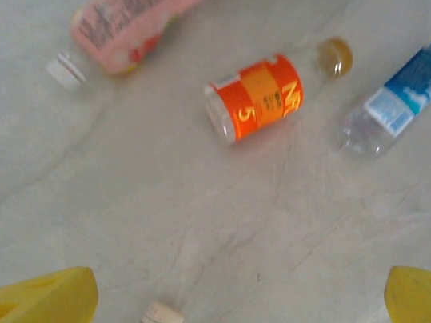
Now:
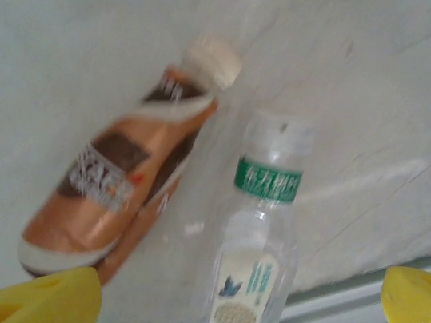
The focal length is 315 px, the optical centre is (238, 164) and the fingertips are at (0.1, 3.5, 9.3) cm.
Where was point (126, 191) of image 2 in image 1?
out of view
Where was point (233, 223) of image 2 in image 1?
out of view
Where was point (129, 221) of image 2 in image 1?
out of view
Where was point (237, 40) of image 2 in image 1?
[178, 294]
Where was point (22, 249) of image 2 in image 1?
out of view
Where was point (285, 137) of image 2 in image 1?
out of view
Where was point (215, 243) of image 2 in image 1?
out of view
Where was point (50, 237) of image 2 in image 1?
out of view
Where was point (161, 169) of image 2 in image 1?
out of view
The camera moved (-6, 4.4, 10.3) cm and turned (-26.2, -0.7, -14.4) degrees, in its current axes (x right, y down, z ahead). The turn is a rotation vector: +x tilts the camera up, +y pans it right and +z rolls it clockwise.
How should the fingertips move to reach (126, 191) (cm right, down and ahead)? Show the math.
Same point in image 1: out of view, so can't triangulate
Estimated depth ≈ 16.4 cm
Right of the camera = (x - centre x) * depth / focal length = (126 - 238) * 16.4 / 315 = -5.8 cm
Down from the camera = (y - centre y) * depth / focal length = (191 - 164) * 16.4 / 315 = 1.4 cm
Offset = (right, down, depth) - fingertips = (-5.8, 1.4, 16.4) - (0.1, 3.5, 9.3) = (-5.9, -2.1, 7.1) cm
If I closed now, would that point be between the fingertips? no
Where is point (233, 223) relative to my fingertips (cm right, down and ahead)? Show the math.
Same point in image 1: out of view, so can't triangulate
Estimated depth ≈ 18.4 cm
Right of the camera = (x - centre x) * depth / focal length = (233 - 238) * 18.4 / 315 = -0.3 cm
Down from the camera = (y - centre y) * depth / focal length = (223 - 164) * 18.4 / 315 = 3.4 cm
Offset = (right, down, depth) - fingertips = (-0.3, 3.4, 18.4) - (0.1, 3.5, 9.3) = (-0.4, -0.1, 9.1) cm
If I closed now, would that point be between the fingertips? no
